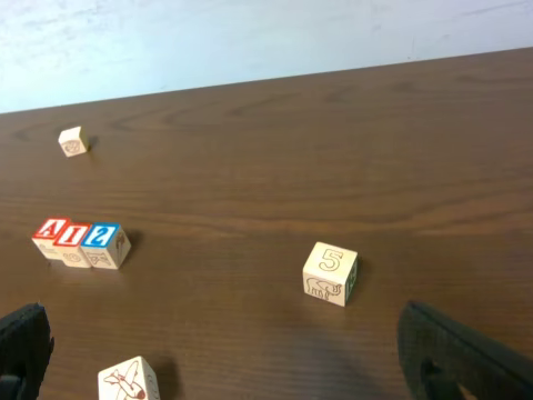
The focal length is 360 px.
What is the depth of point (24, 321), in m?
0.09
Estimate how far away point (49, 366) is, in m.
0.27
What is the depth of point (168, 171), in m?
0.44
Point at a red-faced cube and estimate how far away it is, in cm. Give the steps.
Position in the image: (67, 245)
Edges: (72, 223), (72, 266)
Apparent size = 266 - 223 = 43 px
Real size: about 4.0 cm
Distance from the camera = focal length * real size / apparent size = 360 * 4.0 / 43 = 33.5 cm
